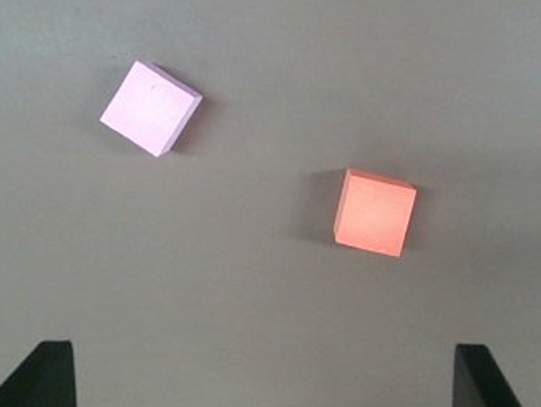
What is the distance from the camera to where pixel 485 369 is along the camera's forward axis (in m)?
0.137

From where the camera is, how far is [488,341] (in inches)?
25.56

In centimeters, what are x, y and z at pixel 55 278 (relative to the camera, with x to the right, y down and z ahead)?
(-21.1, 7.2, 65.3)

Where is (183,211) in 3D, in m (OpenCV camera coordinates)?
(-0.084, 0.007, 0.637)

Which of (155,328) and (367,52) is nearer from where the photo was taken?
(367,52)

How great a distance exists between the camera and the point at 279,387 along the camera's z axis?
2.183 feet

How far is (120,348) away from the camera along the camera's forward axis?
66.4cm

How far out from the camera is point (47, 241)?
64.7 cm

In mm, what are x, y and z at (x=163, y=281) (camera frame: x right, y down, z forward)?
(-105, 75, 650)

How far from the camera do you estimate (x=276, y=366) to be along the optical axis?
2.171 ft

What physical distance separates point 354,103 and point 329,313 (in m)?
0.208

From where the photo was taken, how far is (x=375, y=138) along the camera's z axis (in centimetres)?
61.7

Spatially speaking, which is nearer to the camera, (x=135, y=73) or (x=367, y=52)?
(x=135, y=73)

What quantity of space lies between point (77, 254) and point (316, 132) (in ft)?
0.864

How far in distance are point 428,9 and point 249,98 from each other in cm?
19.2

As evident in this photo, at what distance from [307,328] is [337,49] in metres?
0.276

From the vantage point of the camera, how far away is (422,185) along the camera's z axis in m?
0.624

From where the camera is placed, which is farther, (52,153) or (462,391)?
(52,153)

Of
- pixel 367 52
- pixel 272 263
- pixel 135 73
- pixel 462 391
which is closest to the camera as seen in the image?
pixel 462 391

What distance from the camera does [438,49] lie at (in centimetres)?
60.0

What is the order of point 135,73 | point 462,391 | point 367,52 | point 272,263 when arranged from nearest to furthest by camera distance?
point 462,391 → point 135,73 → point 367,52 → point 272,263

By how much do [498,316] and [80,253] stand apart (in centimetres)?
41.9

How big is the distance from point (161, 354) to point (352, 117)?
0.302m
